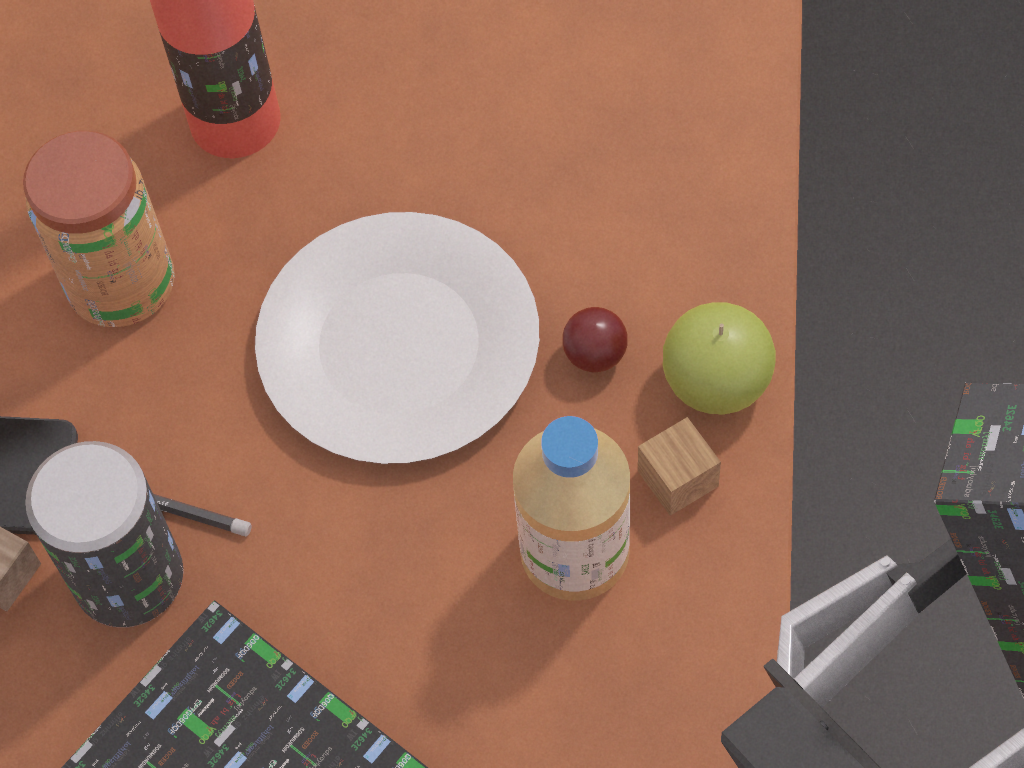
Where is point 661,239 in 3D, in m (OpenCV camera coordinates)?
(0.094, -0.091, 1.392)

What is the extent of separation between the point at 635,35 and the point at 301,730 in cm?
52.1

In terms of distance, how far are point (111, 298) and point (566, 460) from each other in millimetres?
339

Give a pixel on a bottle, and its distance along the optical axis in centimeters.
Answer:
[572,509], 118.5 centimeters

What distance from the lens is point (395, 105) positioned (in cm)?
144.6

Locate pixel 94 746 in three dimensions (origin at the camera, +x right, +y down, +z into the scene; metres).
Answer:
(-0.235, 0.204, 1.240)

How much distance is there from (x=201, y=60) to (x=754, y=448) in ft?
1.338

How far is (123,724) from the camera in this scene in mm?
1245

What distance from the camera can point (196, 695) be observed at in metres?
1.251

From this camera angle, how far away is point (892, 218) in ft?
7.575

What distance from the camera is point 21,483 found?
132.5 centimetres

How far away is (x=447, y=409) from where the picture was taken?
52.56 inches

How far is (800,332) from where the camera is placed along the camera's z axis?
225.3cm

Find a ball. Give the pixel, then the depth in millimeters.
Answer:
(595, 339), 1319 millimeters

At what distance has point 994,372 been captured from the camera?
222.2cm

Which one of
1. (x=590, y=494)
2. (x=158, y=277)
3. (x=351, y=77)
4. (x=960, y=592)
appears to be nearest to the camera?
(x=590, y=494)

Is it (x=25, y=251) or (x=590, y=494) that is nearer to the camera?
(x=590, y=494)

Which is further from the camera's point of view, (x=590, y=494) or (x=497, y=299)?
(x=497, y=299)

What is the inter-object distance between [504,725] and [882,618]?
1.072ft
